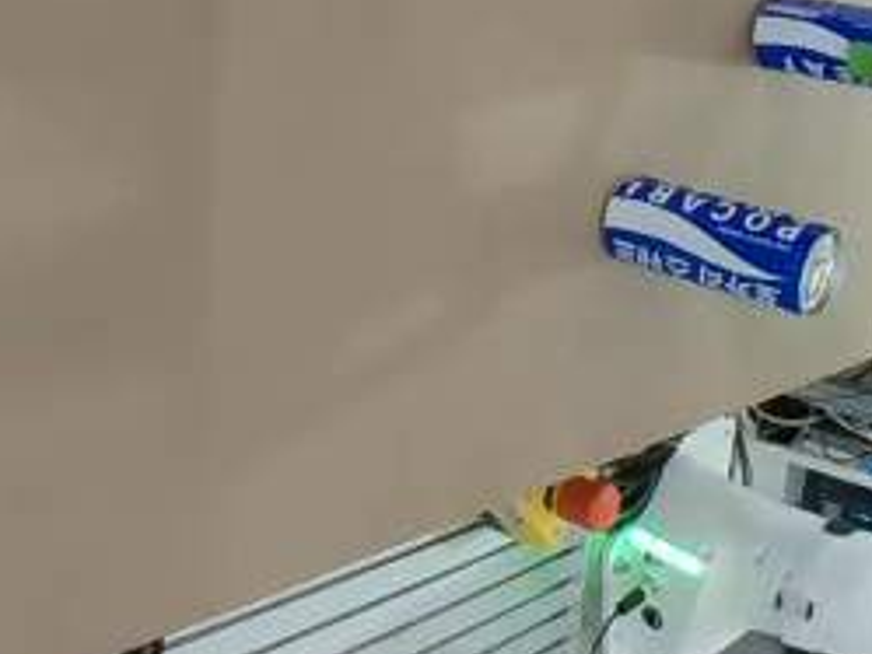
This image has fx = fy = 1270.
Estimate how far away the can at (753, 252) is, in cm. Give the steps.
Real span ≈ 13.9 cm
Endpoints: (608, 210), (843, 279)
Span in the image = √((843 - 608)² + (279 - 210)²) = 245 px
Distance from the camera = focal length · real span / span in the image = 1270 · 13.9 / 245 = 72.1 cm
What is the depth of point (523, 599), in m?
1.014
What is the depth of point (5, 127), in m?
0.402
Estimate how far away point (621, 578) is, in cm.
108.1
